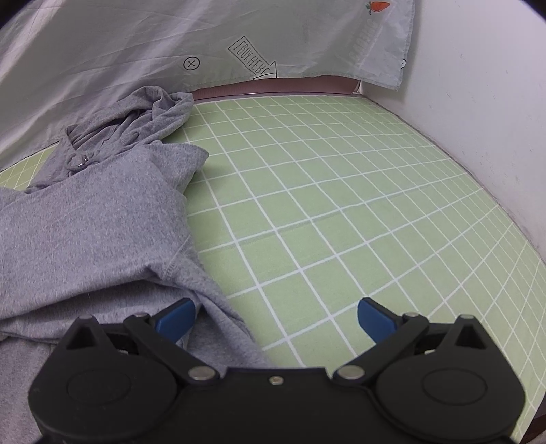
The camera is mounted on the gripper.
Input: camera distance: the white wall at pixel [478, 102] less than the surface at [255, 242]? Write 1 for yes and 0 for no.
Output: 0
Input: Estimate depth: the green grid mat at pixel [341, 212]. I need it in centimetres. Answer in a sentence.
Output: The camera is separated from the green grid mat at pixel [341, 212] by 26.4 centimetres.
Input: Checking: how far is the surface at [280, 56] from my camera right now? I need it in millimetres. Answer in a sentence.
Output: The surface at [280, 56] has a depth from the camera of 420 millimetres.
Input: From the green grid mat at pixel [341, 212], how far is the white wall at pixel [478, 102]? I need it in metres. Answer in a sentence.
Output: The distance separating the green grid mat at pixel [341, 212] and the white wall at pixel [478, 102] is roughly 0.408 metres.
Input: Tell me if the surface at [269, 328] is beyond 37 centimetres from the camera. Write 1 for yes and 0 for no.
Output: 0
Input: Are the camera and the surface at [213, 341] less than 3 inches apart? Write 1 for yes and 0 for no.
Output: 0
